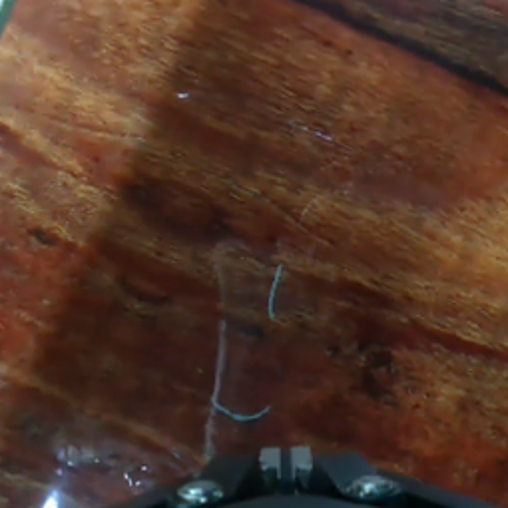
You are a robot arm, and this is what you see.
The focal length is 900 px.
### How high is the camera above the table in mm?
591 millimetres

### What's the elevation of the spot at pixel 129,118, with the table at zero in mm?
0 millimetres

